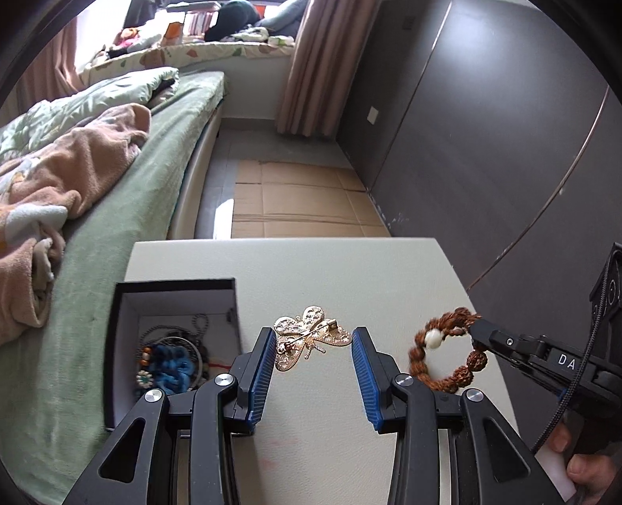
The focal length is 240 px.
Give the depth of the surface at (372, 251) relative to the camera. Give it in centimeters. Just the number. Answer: 31.1
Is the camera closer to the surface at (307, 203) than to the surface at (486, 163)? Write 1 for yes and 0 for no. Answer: 0
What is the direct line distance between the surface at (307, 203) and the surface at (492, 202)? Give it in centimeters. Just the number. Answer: 75.2
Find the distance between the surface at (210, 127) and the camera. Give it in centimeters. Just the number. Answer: 87.4
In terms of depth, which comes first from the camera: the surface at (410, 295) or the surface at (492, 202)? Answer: surface at (410, 295)
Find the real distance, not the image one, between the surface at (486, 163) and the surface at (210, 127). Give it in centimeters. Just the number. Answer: 103.2
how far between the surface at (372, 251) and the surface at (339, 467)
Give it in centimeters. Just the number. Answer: 25.3
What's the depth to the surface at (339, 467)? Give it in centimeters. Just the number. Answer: 13.9
